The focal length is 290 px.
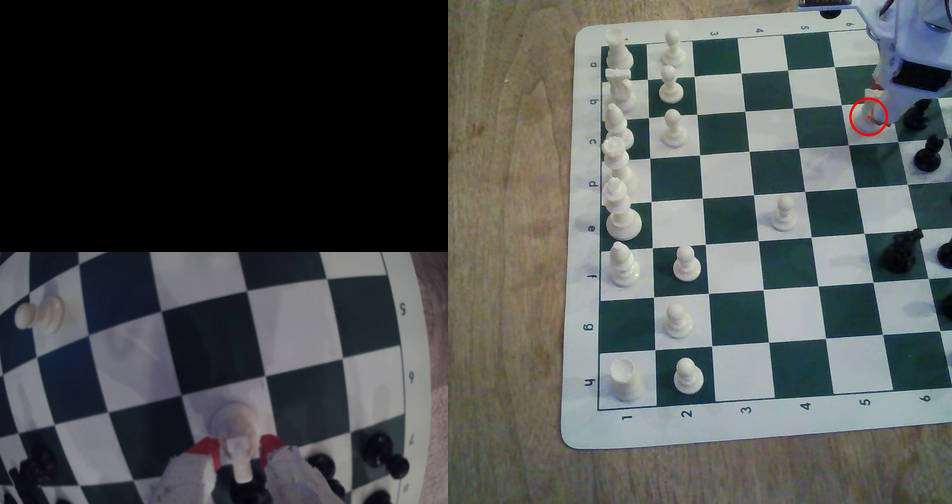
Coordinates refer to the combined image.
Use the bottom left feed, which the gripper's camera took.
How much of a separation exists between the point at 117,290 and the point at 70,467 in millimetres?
97

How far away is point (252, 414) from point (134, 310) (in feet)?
0.23

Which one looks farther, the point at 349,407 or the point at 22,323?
the point at 349,407

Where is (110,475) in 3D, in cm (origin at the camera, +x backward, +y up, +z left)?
(-12.9, -4.8, 6.4)

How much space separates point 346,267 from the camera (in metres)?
0.12

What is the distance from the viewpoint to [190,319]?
0.12 m

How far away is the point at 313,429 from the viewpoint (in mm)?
131

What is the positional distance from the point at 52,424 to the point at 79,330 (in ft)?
0.17

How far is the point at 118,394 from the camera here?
0.399 feet

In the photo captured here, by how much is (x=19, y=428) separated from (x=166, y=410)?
100mm

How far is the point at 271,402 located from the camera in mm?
127

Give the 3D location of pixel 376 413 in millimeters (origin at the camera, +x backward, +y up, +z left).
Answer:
(-132, -15, -73)

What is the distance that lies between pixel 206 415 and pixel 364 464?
8.9 cm

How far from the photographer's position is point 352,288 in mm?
119

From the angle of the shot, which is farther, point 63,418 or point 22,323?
point 63,418

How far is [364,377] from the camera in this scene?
12.8cm

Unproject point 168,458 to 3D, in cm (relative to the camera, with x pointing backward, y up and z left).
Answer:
(-12.9, -3.5, 3.2)

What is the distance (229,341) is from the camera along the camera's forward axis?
0.12 m

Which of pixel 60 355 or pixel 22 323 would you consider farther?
pixel 60 355

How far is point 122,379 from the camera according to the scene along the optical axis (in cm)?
12.1

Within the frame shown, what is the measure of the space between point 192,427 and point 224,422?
0.055 ft
